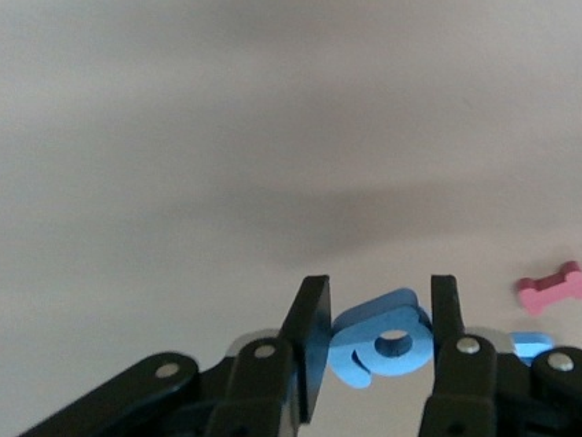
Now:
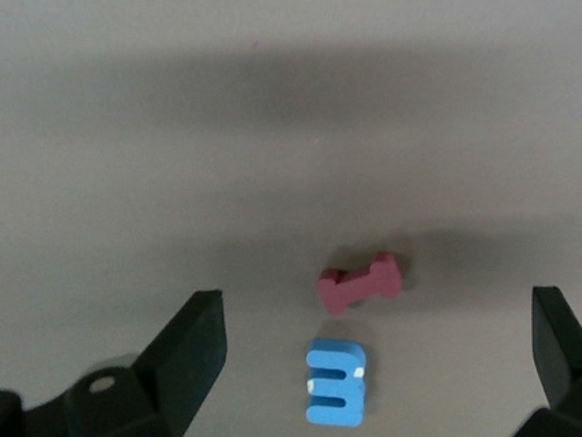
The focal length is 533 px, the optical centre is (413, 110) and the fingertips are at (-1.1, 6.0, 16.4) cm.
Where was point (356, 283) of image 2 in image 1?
[553, 290]
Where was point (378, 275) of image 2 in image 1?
[571, 282]
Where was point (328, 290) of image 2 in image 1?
[531, 297]
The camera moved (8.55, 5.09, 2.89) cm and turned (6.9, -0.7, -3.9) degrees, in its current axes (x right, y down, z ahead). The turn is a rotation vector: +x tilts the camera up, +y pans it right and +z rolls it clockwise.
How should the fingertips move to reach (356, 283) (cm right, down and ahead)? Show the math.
Same point in image 1: (553, 290)
Lens distortion: small
Without the rotation = (553, 290) rotated by (-6.9, 0.7, 3.9) degrees = (552, 376)
Disparity in x = 552 - 356 = 196 px
Pixels from centre = 552 - 413 = 139 px
Depth = (focal length × move right - pixels from centre × move ahead) / disparity = (533 × 8.55 - 139 × 2.89) / 196 = (4557.15 - 401.71) / 196 = 4155.44 / 196 = 21.2 cm
Right of the camera = (x - centre x) × depth / focal length = (356 - 413) × 21.2 / 533 = -2.3 cm
Down from the camera = (y - centre y) × depth / focal length = (283 - 110) × 21.2 / 533 = 6.9 cm
Offset = (right, down, depth) - fingertips = (-2.3, 6.9, 21.2) - (-1.1, 6.0, 16.4) = (-1.2, 0.9, 4.8) cm
Between the fingers? no
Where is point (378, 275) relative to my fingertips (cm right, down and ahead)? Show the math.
Same point in image 1: (571, 282)
Lens distortion: small
Without the rotation = (571, 282) rotated by (-6.9, 0.7, 3.9) degrees = (571, 368)
Disparity in x = 571 - 378 = 193 px
Pixels from centre = 571 - 413 = 158 px
Depth = (focal length × move right - pixels from centre × move ahead) / disparity = (533 × 8.55 - 158 × 2.89) / 193 = (4557.15 - 456.62) / 193 = 4100.53 / 193 = 21.2 cm
Right of the camera = (x - centre x) × depth / focal length = (378 - 413) × 21.2 / 533 = -1.4 cm
Down from the camera = (y - centre y) × depth / focal length = (275 - 110) × 21.2 / 533 = 6.6 cm
Offset = (right, down, depth) - fingertips = (-1.4, 6.6, 21.2) - (-1.1, 6.0, 16.4) = (-0.3, 0.6, 4.8) cm
Between the fingers? no
